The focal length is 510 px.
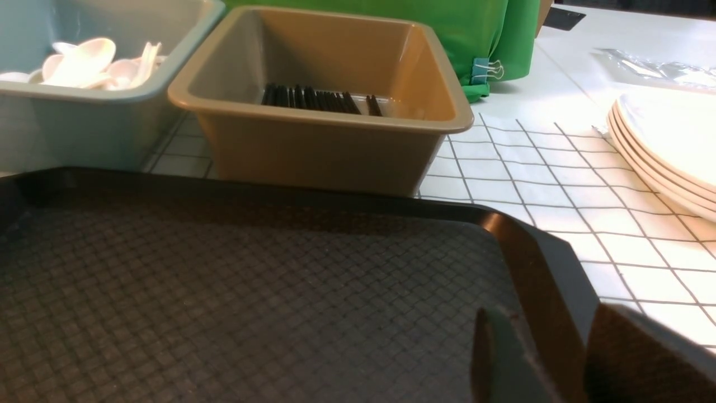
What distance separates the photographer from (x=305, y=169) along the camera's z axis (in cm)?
41.9

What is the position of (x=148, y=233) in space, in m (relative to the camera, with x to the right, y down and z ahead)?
(-0.162, 0.016, 0.376)

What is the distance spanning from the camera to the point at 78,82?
1.526 feet

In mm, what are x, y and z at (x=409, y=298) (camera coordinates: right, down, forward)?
(29, 60, 350)

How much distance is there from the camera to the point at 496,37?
25.39 inches

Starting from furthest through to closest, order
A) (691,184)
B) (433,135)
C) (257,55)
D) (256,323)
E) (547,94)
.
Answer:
(547,94)
(257,55)
(691,184)
(433,135)
(256,323)

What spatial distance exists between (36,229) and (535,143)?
19.64 inches

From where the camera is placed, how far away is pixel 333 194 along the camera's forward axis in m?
0.43

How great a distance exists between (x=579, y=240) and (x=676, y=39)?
2.895 ft

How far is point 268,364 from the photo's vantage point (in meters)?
0.29

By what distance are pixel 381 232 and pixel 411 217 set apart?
36 millimetres

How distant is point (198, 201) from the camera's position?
16.35 inches

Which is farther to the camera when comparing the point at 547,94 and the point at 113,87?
the point at 547,94

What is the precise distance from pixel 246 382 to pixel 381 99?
0.44 m

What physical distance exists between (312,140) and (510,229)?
6.83 inches

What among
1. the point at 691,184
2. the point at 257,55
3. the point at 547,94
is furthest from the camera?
the point at 547,94

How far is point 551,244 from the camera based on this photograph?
37.8cm

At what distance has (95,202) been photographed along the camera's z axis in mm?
400

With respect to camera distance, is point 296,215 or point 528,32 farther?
point 528,32

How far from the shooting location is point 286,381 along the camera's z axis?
0.28 m

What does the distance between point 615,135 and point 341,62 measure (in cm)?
33.2

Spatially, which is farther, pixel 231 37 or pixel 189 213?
pixel 231 37

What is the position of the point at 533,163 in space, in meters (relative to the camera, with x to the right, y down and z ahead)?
(0.180, -0.052, 0.551)
